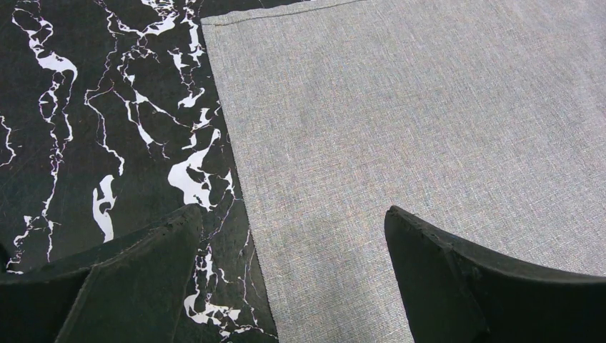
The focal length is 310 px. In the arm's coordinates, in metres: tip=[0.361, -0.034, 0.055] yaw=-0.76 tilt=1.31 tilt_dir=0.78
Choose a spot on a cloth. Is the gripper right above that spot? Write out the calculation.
Cloth: pixel (419, 105)
Where the gripper would land: (285, 233)
Error right in the image: about 0.104 m
Error up in the image: about 0.103 m
Image right, in the arm's axes = (cos(yaw), sin(yaw)) = (cos(-0.76), sin(-0.76)) = (0.725, -0.689)
Image up, in the arm's axes = (-sin(yaw), cos(yaw)) = (0.689, 0.725)
Move = error right * image right + error up * image up = 0.104 * (0.725, -0.689) + 0.103 * (0.689, 0.725) = (0.146, 0.003) m
Goal = tip + move = (0.361, -0.034) + (0.146, 0.003) = (0.507, -0.031) m
Length of the move = sqrt(0.146^2 + 0.003^2) = 0.146 m
Lined up (within 0.02 m)? 0.146 >= 0.02, so no
